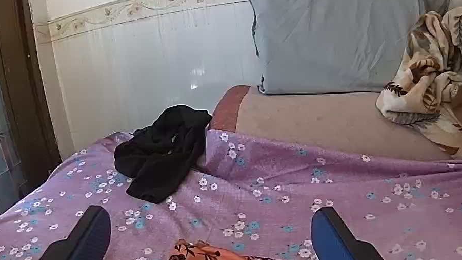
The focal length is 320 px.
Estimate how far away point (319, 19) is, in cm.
86.8
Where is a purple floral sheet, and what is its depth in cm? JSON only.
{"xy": [443, 220], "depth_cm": 51.6}
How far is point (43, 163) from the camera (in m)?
1.339
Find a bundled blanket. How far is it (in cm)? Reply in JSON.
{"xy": [460, 62], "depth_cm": 68.3}
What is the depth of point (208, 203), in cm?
76.3
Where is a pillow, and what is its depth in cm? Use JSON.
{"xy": [323, 34], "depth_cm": 86.9}
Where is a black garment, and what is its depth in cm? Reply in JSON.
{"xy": [161, 152], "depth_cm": 94.5}
